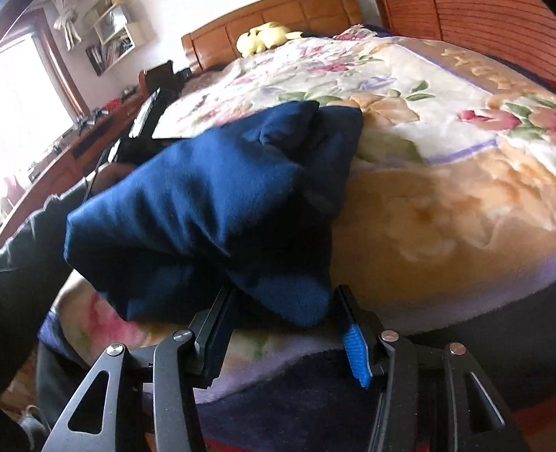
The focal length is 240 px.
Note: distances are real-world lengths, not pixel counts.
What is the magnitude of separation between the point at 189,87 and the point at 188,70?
45.0cm

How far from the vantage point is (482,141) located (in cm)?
21.3

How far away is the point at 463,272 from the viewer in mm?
135

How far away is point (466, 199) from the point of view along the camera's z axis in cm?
16.7

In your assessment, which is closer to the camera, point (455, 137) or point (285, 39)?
point (455, 137)

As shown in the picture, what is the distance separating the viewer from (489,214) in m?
0.145

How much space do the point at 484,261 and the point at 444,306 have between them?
0.051 meters

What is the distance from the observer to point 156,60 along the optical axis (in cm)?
168.0

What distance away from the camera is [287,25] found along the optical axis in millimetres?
1392

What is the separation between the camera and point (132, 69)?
5.548 feet

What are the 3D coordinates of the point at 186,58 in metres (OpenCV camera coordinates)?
(-0.869, -1.554, 1.698)

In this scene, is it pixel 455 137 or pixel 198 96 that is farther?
pixel 198 96

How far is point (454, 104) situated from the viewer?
302 mm

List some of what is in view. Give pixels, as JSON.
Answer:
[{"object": "folded navy blue fleece garment", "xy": [195, 214]}, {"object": "wood-framed window", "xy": [21, 121]}]

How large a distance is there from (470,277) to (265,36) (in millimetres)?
1822

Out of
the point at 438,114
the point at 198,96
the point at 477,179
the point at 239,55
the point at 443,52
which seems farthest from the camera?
the point at 239,55

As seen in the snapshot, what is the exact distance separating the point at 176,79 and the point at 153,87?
1.175 ft

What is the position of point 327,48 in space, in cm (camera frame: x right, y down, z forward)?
(25.2, -95.0, 99.1)
